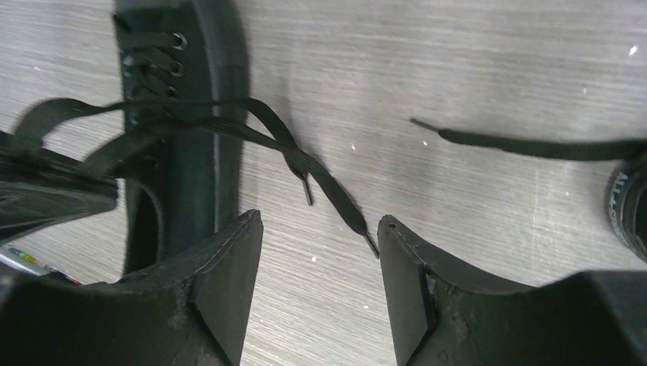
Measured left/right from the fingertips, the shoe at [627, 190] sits 13.9 centimeters right.
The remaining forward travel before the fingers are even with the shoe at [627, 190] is 1.0 centimeters.
